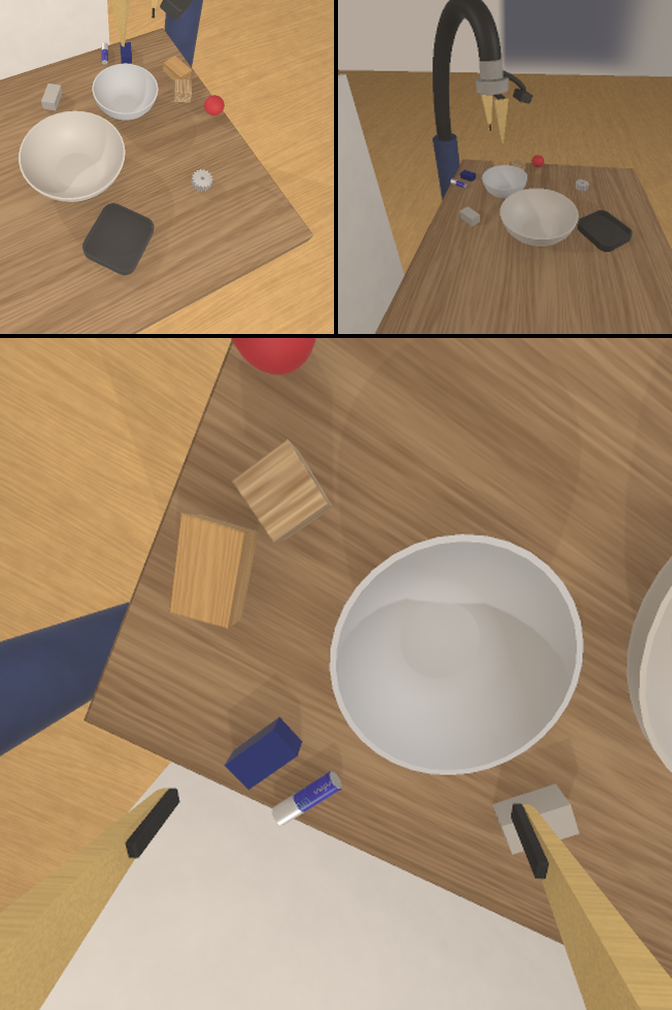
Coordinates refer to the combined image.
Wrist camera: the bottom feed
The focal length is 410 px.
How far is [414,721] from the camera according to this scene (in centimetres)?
24.2

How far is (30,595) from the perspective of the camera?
3.561 feet

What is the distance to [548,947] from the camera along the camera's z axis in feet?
2.785

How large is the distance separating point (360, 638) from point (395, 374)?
132mm

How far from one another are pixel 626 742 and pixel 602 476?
0.168m

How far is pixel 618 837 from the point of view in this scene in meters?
0.282

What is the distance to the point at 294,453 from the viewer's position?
18.9cm

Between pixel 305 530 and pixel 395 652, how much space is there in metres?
0.086

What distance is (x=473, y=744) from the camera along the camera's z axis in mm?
227

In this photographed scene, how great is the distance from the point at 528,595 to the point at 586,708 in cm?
10.0

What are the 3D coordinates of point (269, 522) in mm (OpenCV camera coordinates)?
(-31, -73, 200)

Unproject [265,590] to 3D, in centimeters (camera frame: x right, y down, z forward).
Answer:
(-4.0, -4.9, 24.4)

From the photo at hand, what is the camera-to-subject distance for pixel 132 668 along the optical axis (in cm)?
26.8

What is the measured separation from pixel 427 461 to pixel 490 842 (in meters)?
0.258

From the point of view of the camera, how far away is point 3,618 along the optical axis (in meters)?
1.113

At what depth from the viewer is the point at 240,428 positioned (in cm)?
21.6

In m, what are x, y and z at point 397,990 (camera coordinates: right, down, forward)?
(0.093, 0.475, 0.608)
